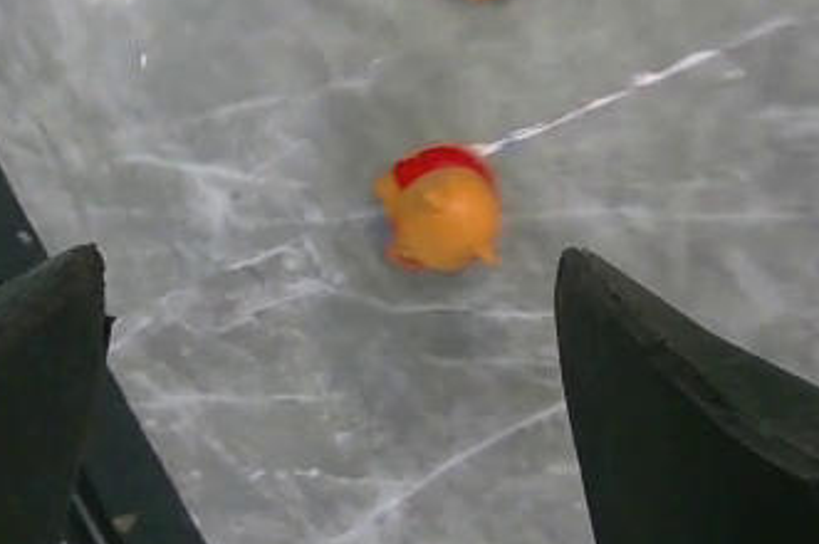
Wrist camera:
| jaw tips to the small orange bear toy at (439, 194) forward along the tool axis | 0.056m |
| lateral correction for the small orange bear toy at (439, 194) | right |
